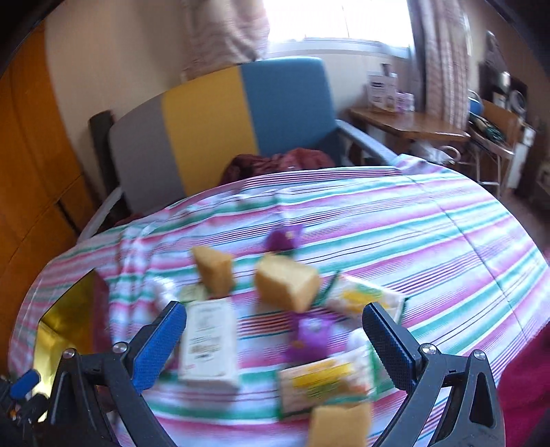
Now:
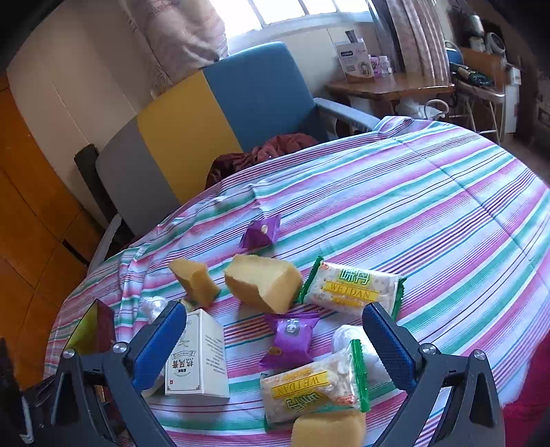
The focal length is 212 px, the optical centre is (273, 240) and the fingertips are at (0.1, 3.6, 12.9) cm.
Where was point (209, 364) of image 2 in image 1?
[232, 352]
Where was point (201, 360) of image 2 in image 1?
[225, 348]
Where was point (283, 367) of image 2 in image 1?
[302, 360]
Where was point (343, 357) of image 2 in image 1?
[361, 353]
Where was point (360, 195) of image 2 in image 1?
[375, 221]
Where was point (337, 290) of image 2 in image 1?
[353, 299]
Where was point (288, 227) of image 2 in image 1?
[309, 237]
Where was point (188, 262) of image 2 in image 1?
[213, 251]
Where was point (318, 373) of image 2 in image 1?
[341, 364]
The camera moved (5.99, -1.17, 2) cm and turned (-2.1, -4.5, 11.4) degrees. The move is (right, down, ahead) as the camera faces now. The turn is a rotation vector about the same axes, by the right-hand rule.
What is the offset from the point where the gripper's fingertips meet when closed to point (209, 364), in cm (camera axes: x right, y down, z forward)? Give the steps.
In image 1: (232, 352)
Lens distortion: too large to triangulate
Estimated depth ≈ 18.1 cm
Right of the camera ≈ -6.5 cm
Down from the camera ≈ 12.5 cm
From the fingertips = (right, down, depth) - fingertips = (-6.5, 12.5, 18.1) - (0.1, 3.6, 12.9) = (-6.6, 8.9, 5.2) cm
Between the fingers? no
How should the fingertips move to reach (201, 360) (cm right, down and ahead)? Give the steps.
In image 1: (225, 348)
Lens distortion: too large to triangulate
Estimated depth ≈ 17.2 cm
Right of the camera ≈ -7.0 cm
Down from the camera ≈ 11.6 cm
From the fingertips = (right, down, depth) - fingertips = (-7.0, 11.6, 17.2) - (0.1, 3.6, 12.9) = (-7.1, 8.0, 4.3) cm
Between the fingers? no
